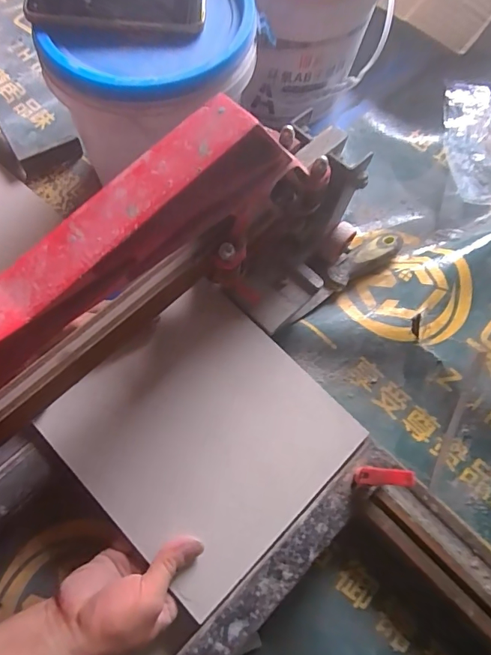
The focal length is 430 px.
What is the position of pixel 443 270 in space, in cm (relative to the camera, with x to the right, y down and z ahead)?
(23.6, -6.9, 53.6)

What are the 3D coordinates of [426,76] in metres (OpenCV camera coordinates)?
(0.273, -0.385, 0.676)

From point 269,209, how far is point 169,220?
0.431 ft

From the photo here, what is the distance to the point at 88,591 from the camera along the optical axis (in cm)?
32.9

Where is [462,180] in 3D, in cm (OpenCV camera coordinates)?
(28.6, -19.6, 59.3)

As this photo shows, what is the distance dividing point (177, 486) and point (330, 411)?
0.163 metres

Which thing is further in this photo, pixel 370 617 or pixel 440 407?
pixel 440 407

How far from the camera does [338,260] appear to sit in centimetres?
53.6

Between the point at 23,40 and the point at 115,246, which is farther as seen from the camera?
the point at 23,40

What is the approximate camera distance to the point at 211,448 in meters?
0.397

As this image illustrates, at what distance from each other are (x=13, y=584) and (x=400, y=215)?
60.5 centimetres

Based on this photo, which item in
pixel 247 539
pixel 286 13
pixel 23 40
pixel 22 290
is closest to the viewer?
pixel 22 290

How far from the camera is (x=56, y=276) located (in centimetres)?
22.9

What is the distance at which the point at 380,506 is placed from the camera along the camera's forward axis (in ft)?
1.331

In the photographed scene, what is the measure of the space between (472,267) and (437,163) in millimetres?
163

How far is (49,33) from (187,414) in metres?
0.368

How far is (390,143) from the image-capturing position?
0.622 metres

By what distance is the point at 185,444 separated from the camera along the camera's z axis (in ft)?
1.303

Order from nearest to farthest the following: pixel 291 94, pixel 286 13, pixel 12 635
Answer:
pixel 12 635 → pixel 286 13 → pixel 291 94

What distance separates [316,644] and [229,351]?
27.9 cm

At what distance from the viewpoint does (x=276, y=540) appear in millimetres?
370

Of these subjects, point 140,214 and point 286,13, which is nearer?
point 140,214

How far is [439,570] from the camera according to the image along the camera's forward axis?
389mm
